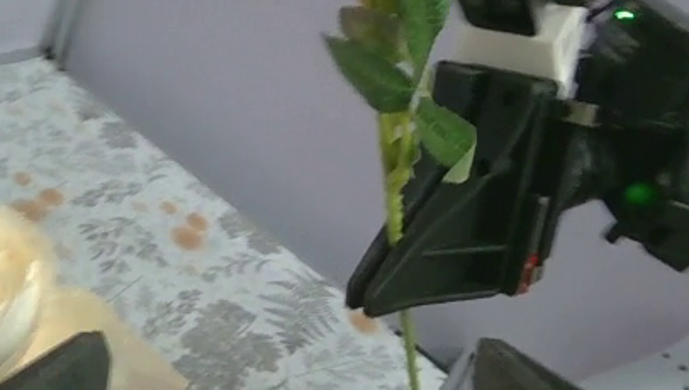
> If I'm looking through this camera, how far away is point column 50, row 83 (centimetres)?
approximately 97.3 cm
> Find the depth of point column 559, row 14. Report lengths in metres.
approximately 0.330 m
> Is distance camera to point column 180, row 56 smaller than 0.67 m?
no
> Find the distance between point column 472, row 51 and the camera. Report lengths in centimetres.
approximately 35.3 cm
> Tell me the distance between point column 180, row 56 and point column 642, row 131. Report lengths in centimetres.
approximately 73.2 cm
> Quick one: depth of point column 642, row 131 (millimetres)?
approximately 396 mm
